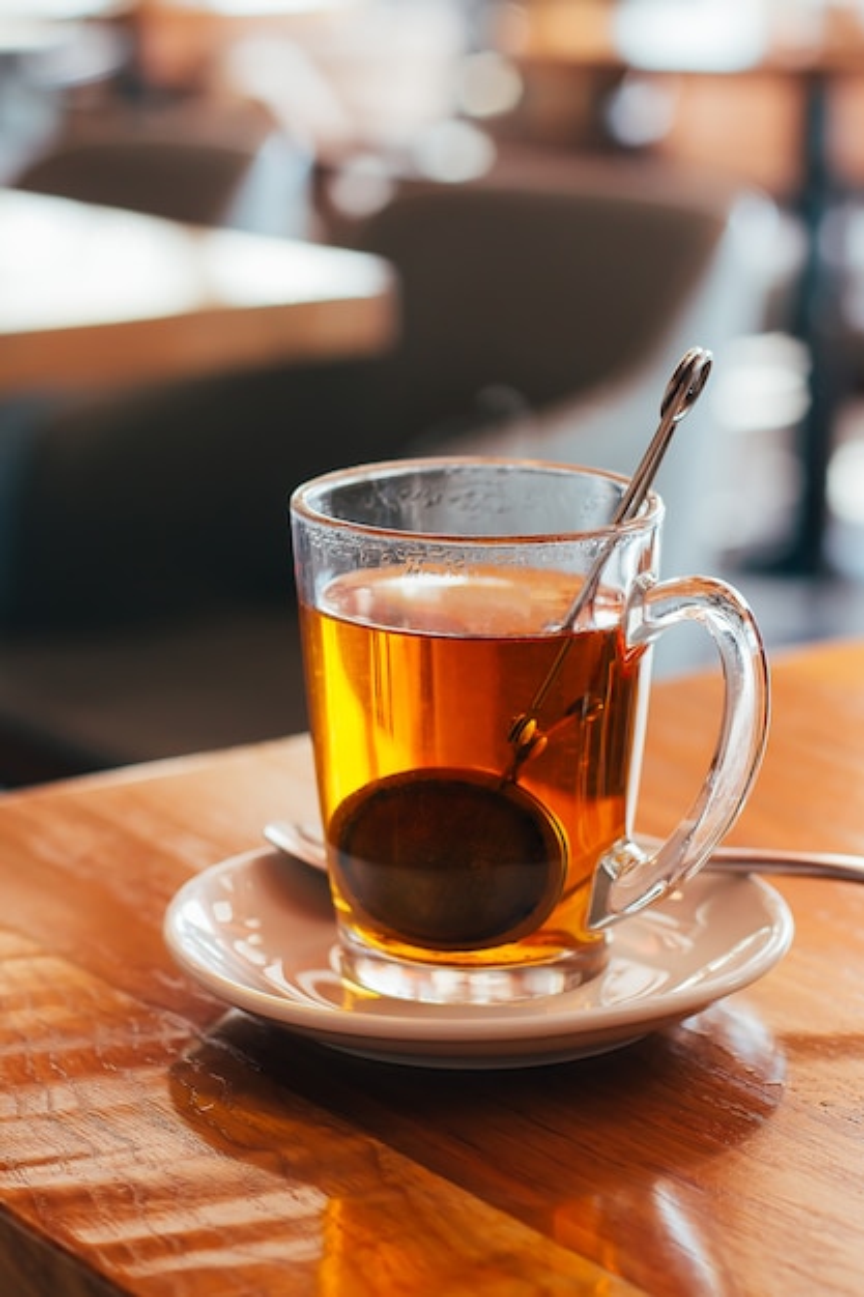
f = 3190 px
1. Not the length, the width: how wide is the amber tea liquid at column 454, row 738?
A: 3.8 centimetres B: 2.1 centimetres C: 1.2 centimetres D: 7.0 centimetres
D
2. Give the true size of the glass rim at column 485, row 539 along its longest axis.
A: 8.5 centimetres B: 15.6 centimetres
A
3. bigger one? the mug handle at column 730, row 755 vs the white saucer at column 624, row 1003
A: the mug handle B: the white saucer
B
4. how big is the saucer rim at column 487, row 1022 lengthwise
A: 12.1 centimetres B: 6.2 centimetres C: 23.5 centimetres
A
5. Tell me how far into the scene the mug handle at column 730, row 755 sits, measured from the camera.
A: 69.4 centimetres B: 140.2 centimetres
A
